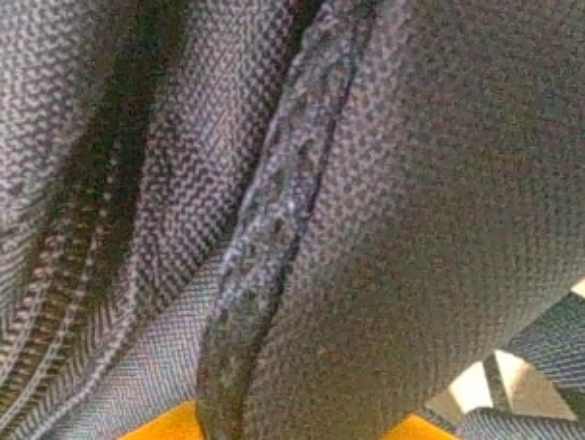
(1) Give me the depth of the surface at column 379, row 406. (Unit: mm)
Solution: 70 mm
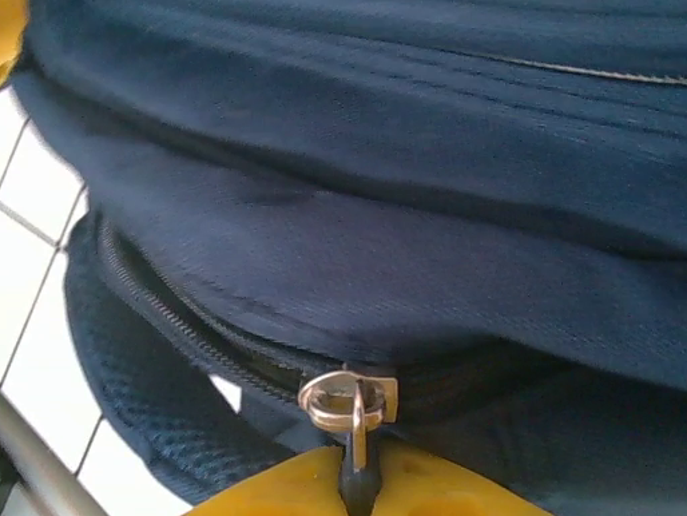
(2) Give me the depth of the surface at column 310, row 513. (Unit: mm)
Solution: 67 mm
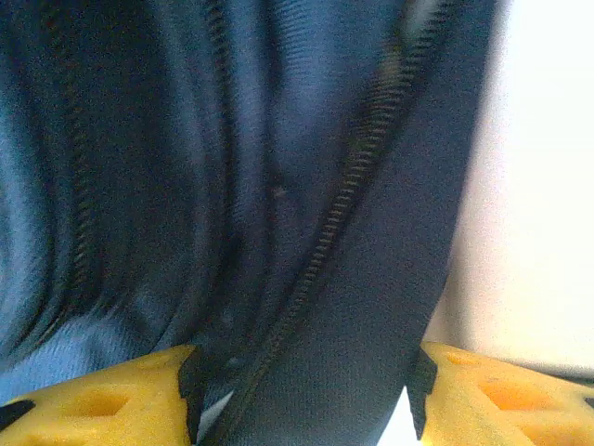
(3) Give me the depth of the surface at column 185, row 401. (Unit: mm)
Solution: 80 mm
